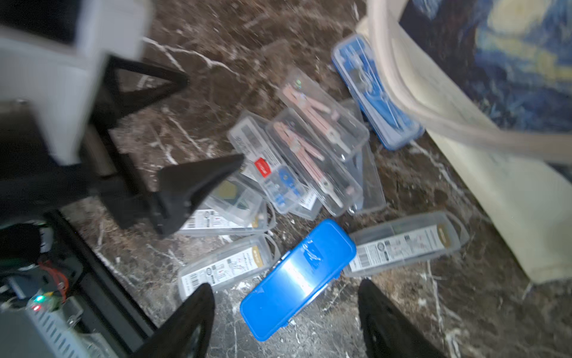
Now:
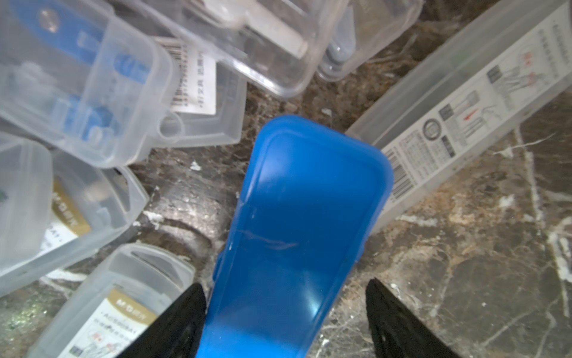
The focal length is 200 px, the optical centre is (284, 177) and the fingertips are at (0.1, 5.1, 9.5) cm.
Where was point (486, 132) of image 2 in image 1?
[402, 257]
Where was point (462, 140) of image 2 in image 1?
[392, 256]
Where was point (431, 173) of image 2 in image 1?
[377, 263]
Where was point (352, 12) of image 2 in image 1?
[363, 197]
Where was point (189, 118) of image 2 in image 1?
[302, 207]
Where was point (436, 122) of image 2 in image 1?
[383, 244]
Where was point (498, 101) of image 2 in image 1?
[408, 247]
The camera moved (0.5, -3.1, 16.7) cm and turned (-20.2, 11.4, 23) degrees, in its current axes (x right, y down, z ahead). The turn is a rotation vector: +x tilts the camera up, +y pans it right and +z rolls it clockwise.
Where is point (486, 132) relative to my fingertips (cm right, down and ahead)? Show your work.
Same point in image 1: (402, 257)
Lens distortion: small
With the camera's turn undone = (402, 257) rotated by (20.2, -11.4, -23) degrees = (357, 143)
Parallax in x = 357 - 486 = -129 px
Pixels from centre = 357 - 284 = 73 px
Depth = (focal length × move right - pixels from centre × move ahead) / parallax = (200 × 0.5 - 73 × 16.7) / (-129) = (100 - 1219.1) / (-129) = -1119.1 / (-129) = 8.7 cm
Right of the camera ≈ 8.8 cm
Down from the camera ≈ -1.8 cm
From the fingertips = (right, down, depth) - fingertips = (8.8, -1.8, 8.7) - (0.1, 5.1, 9.5) = (8.7, -6.9, -0.8) cm
Between the fingers? no
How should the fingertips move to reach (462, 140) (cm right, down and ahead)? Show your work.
Same point in image 1: (392, 256)
Lens distortion: small
With the camera's turn undone = (392, 256) rotated by (20.2, -11.4, -23) degrees = (349, 145)
Parallax in x = 349 - 462 = -113 px
Pixels from centre = 349 - 284 = 65 px
Depth = (focal length × move right - pixels from centre × move ahead) / parallax = (200 × 0.5 - 65 × 16.7) / (-113) = (100 - 1085.5) / (-113) = -985.5 / (-113) = 8.7 cm
Right of the camera = (x - centre x) × depth / focal length = (462 - 284) × 8.7 / 200 = 7.7 cm
Down from the camera = (y - centre y) × depth / focal length = (140 - 177) × 8.7 / 200 = -1.6 cm
From the fingertips = (right, down, depth) - fingertips = (7.7, -1.6, 8.7) - (0.1, 5.1, 9.5) = (7.6, -6.7, -0.8) cm
Between the fingers? no
